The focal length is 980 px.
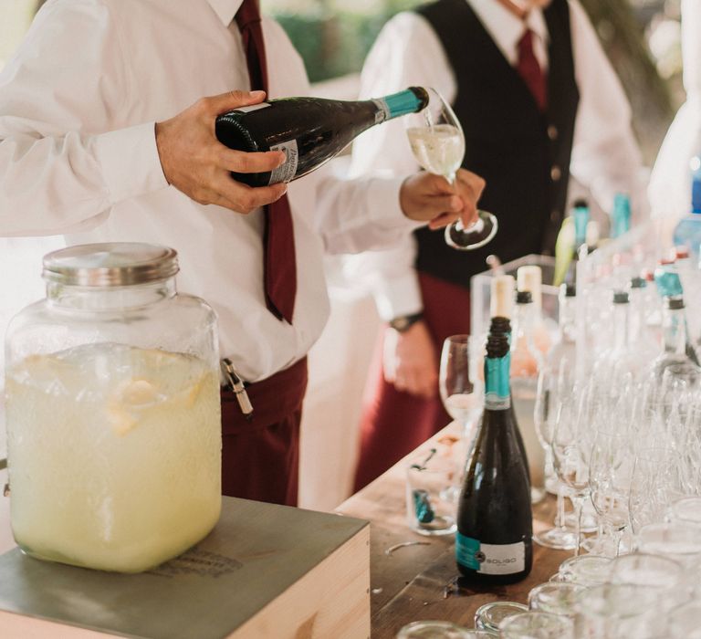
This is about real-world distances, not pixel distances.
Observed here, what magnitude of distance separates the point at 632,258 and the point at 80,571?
4.58 ft

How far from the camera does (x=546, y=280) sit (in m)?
2.15

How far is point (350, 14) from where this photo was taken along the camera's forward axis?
4.50 m

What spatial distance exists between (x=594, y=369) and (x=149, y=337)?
766 mm

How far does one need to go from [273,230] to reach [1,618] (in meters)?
0.95

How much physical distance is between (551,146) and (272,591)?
223cm

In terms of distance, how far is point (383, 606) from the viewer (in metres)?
1.19

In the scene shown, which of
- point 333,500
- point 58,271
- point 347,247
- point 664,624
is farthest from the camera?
point 333,500

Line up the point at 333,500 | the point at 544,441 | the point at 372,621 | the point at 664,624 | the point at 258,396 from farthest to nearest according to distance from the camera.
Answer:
the point at 333,500 > the point at 258,396 > the point at 544,441 > the point at 372,621 > the point at 664,624

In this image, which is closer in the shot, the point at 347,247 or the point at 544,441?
the point at 544,441

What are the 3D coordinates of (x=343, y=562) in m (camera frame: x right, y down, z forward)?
(-0.01, 0.25, 1.00)

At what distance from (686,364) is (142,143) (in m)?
0.85

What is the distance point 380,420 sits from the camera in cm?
286

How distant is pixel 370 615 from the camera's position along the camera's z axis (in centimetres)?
113

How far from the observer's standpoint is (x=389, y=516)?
4.80ft

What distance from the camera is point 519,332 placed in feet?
5.61

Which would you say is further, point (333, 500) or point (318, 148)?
point (333, 500)

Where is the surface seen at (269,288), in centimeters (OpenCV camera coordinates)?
(-14, -5, 171)

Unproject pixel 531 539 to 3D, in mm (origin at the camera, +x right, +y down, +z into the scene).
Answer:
(235, 285, 1279)

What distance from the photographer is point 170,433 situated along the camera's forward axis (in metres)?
0.93

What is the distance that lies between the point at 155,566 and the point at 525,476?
57cm

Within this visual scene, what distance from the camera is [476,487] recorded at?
4.29ft

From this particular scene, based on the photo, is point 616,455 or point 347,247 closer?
point 616,455
